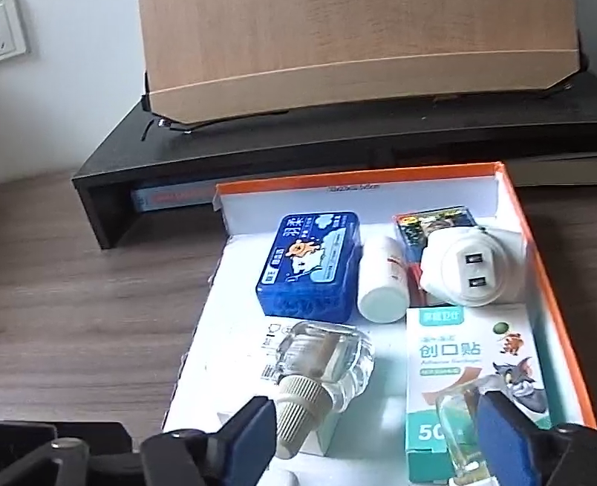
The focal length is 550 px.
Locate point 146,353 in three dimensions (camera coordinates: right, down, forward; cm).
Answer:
(-10.8, 7.5, 37.4)

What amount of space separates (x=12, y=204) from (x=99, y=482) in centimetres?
65.5

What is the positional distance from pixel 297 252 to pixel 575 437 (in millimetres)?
300

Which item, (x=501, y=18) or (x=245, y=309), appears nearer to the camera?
(x=245, y=309)

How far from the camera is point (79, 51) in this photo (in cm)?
61.9

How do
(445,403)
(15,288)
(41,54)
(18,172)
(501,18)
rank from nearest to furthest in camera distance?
(445,403) → (501,18) → (15,288) → (41,54) → (18,172)

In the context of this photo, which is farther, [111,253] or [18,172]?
[18,172]

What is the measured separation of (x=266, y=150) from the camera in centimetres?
43.5

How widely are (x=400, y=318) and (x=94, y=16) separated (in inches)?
20.02

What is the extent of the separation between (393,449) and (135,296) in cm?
25.0

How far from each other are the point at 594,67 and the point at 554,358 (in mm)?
456

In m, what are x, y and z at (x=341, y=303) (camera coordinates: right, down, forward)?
(0.027, 0.038, 0.347)

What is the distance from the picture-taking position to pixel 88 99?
65.2cm

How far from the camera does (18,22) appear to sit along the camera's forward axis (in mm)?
597

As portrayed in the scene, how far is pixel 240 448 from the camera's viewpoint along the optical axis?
103 mm

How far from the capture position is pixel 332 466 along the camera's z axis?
0.271 meters

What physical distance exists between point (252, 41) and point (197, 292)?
0.220 metres

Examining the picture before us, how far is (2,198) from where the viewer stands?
669 millimetres

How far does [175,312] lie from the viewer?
40.6 cm

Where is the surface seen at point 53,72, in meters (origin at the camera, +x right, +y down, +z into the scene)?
(-0.316, -0.216, 0.635)

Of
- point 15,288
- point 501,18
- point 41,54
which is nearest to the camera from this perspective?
point 501,18

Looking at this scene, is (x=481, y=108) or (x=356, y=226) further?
(x=481, y=108)

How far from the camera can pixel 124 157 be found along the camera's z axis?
47.8 cm
